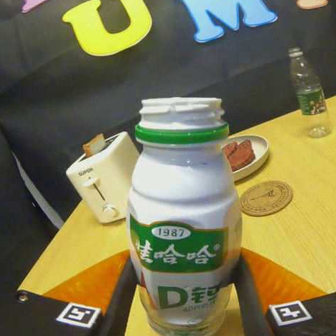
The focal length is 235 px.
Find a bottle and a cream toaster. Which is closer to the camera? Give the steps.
Bottle: pixel (183, 214), depth ≈ 8.8 cm
Cream toaster: pixel (103, 182), depth ≈ 42.8 cm
Depths: 8.8 < 42.8
Closer: bottle
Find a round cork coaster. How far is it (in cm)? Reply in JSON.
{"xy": [265, 197], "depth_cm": 32.9}
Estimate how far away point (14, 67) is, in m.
0.634
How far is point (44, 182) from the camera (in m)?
0.805
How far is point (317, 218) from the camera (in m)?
0.245
